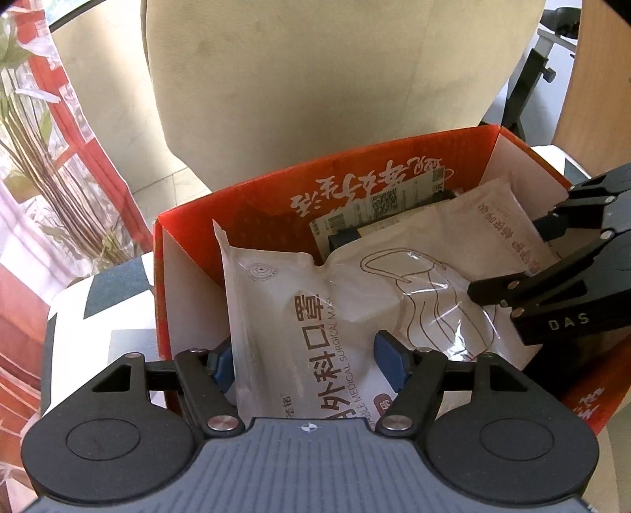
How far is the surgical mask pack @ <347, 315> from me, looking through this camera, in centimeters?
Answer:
16.5
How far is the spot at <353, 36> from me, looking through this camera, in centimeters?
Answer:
17.0
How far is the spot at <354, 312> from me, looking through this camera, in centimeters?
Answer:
16.7
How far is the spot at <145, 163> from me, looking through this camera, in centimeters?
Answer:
128.4
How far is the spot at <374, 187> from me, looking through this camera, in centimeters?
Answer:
22.3
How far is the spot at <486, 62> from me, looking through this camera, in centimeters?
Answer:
21.9
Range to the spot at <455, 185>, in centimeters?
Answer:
25.3
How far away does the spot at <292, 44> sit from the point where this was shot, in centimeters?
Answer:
17.0
